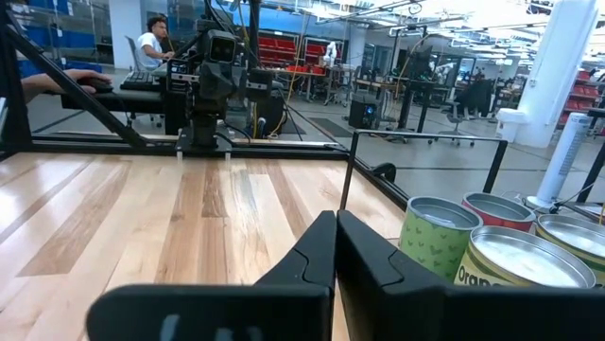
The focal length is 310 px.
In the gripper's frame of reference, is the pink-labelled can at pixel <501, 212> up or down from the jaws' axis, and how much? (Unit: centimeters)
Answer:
Down 8.2 cm
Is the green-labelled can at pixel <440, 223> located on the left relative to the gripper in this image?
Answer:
No
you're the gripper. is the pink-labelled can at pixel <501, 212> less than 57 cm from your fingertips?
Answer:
Yes
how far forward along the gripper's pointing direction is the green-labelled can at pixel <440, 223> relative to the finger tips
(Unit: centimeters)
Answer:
13.1 cm
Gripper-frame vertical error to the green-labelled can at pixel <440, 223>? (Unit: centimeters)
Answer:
Down 7.3 cm
